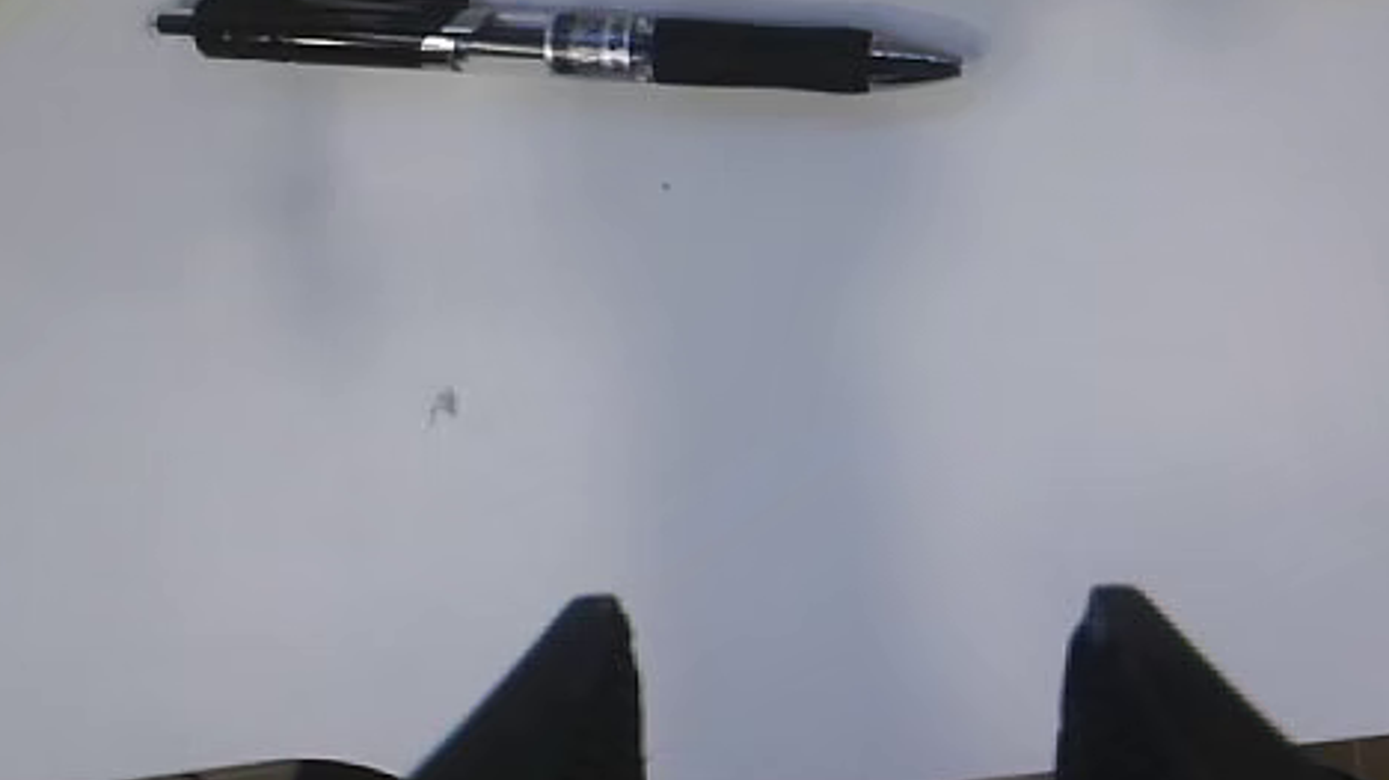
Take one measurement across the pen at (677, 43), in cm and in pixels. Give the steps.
Real size: about 14.7 cm
Edges: (171, 9), (958, 63)
Size in the image = sqrt((958 - 171)^2 + (63 - 9)^2) = 789 px
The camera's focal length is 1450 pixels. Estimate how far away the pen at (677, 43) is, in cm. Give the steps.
Depth = focal length * real size / size in the image = 1450 * 14.7 / 789 = 27.0 cm
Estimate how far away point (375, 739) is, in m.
0.31
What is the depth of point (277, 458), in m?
0.30
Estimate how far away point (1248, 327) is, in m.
0.26
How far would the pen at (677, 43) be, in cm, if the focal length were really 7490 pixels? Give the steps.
Depth = focal length * real size / size in the image = 7490 * 14.7 / 789 = 139.5 cm
